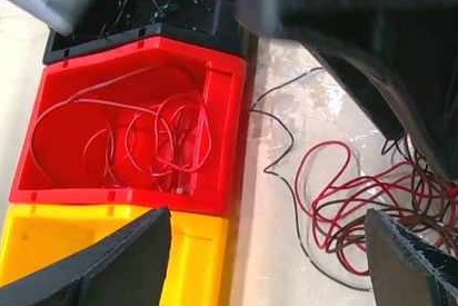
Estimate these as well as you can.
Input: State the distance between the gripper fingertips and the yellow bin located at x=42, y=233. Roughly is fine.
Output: 29 cm
